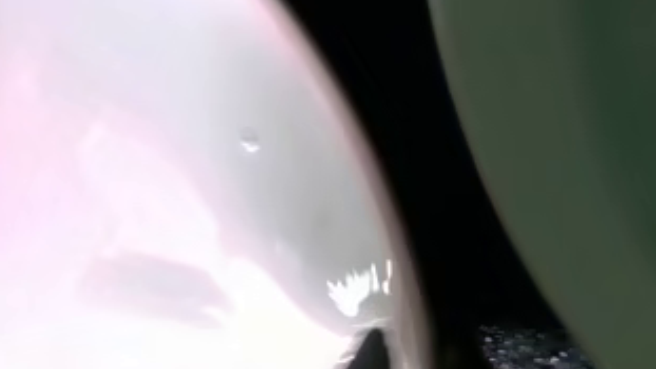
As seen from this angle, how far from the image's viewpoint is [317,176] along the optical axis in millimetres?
105

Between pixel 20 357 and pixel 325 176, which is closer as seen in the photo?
pixel 325 176

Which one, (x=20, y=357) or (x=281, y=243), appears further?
(x=20, y=357)

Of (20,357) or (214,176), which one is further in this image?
(20,357)

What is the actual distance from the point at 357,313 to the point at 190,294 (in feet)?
0.098

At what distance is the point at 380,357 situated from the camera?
83 millimetres

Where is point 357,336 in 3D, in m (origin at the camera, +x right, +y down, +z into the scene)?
(0.005, 0.023, 0.108)

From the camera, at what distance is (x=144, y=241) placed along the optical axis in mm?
120

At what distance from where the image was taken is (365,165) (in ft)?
0.334

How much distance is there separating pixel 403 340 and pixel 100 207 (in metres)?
0.057

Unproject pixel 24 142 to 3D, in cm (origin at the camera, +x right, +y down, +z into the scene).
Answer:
(-5.2, -0.8, 12.5)

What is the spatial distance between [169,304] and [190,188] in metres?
0.021

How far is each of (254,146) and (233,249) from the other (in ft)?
0.059

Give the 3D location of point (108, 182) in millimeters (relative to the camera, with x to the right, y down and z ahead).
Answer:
(-36, -1, 120)

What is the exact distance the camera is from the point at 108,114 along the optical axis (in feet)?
0.383

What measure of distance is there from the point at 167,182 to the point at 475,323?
0.054 m

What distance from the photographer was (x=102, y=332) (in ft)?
0.422

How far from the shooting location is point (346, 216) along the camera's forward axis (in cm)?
10.4

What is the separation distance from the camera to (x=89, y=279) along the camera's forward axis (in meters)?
0.127

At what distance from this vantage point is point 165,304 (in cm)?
12.2

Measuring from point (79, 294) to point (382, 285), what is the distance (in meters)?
0.058
